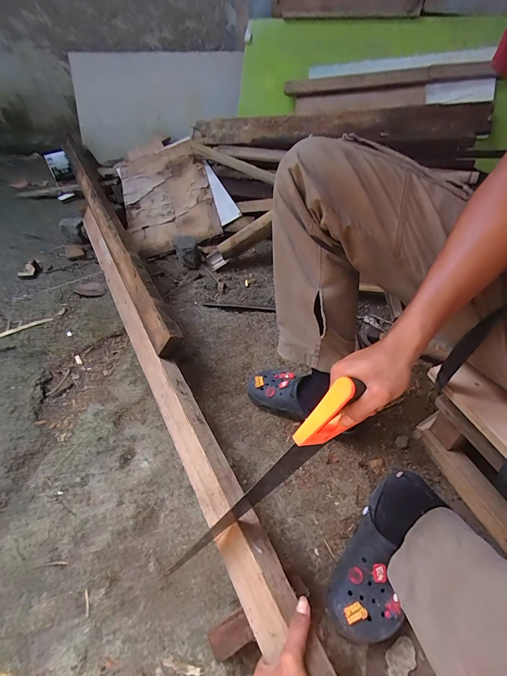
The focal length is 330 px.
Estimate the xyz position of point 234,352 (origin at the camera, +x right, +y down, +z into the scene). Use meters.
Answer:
(-0.049, 0.037, 0.845)

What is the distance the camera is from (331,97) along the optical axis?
1154 mm

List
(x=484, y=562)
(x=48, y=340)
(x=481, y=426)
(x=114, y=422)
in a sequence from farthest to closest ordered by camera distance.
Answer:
(x=48, y=340) → (x=114, y=422) → (x=481, y=426) → (x=484, y=562)

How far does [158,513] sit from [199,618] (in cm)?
17.1

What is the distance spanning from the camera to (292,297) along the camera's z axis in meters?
0.583

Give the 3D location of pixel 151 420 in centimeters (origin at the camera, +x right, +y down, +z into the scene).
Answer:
(-22.4, 18.3, 71.8)

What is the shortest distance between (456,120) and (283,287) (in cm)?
100.4

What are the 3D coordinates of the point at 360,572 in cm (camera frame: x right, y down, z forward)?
(15.9, 34.8, 48.3)

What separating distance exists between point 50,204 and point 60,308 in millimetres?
714

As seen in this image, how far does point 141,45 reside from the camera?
1.272 metres

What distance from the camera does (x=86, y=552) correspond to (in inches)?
22.03

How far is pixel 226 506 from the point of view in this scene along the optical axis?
19.42 inches

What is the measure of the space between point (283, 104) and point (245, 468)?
135.4 cm

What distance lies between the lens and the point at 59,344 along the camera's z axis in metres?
0.895

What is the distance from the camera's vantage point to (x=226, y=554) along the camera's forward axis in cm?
46.9

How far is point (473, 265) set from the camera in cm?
35.7

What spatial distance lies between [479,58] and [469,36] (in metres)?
0.076

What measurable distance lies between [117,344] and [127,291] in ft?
0.561

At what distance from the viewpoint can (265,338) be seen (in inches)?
34.38

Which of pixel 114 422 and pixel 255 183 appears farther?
pixel 255 183

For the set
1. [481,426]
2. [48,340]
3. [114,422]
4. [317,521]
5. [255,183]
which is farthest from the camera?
[255,183]

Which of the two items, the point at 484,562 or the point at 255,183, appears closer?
the point at 484,562

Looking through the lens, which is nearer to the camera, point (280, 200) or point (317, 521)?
point (280, 200)
